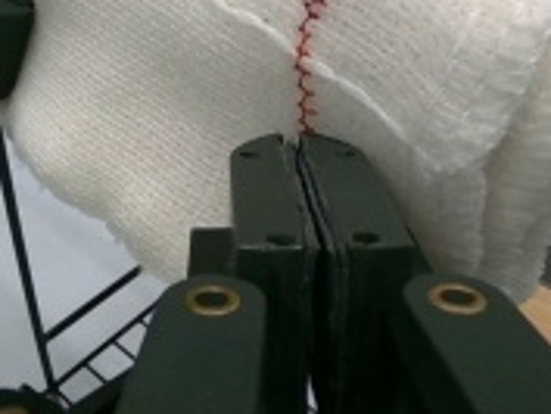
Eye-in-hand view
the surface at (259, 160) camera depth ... 9.7cm
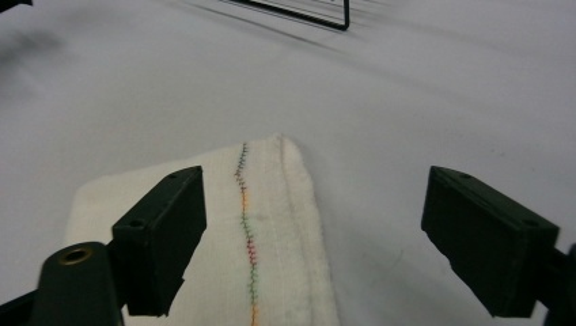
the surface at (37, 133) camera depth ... 24.3cm
